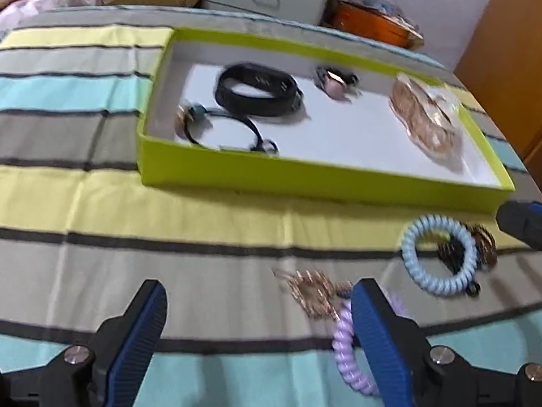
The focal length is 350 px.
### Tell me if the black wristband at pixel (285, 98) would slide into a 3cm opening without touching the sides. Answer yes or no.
No.

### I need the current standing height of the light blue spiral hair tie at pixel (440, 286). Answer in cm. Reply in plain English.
It stands 1.9cm high.

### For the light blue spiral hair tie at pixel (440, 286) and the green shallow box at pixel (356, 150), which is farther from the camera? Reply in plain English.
The green shallow box.

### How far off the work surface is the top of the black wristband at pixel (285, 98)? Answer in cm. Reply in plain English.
Its top is 2.1cm up.

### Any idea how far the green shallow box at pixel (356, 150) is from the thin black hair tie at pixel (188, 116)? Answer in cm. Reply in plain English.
Best guess: 12.5cm.

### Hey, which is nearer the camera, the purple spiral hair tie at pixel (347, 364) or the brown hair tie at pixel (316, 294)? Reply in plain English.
That would be the purple spiral hair tie.

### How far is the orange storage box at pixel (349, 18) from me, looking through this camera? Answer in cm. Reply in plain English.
110.8cm.

